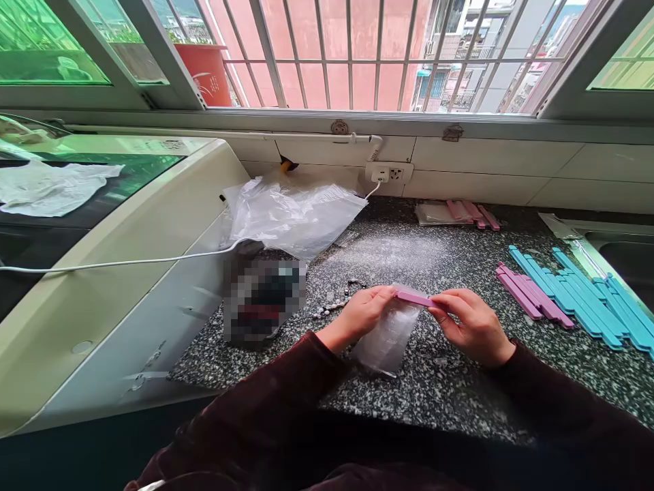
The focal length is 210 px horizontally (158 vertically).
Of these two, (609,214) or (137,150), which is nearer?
(137,150)

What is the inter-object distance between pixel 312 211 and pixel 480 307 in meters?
0.369

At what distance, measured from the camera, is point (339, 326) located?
0.883ft

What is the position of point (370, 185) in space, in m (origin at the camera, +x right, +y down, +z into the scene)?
(0.111, -0.201, 0.527)

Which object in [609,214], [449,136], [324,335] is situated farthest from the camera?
[609,214]

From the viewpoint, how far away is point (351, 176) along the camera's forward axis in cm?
54.1

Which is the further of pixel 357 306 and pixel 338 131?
pixel 338 131

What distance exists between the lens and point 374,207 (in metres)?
0.570

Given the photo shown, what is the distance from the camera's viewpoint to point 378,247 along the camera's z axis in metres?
0.456

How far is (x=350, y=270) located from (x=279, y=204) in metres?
0.229

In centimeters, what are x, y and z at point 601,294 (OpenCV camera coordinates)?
(47.3, 11.2, 30.9)

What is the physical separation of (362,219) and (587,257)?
19.31 inches

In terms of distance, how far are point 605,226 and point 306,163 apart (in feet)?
2.498

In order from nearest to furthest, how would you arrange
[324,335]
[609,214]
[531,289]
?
[324,335] → [531,289] → [609,214]

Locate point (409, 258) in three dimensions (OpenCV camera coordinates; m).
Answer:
(0.171, 0.036, 0.426)

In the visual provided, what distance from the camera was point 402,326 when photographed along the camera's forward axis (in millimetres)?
272

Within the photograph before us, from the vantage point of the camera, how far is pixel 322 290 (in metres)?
0.396

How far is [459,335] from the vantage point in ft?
0.786

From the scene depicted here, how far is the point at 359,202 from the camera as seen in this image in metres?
0.467

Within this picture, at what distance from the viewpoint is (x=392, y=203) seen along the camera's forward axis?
0.576 meters

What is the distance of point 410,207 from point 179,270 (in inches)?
20.72

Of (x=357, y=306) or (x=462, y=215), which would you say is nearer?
(x=357, y=306)

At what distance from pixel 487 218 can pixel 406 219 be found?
0.626 feet
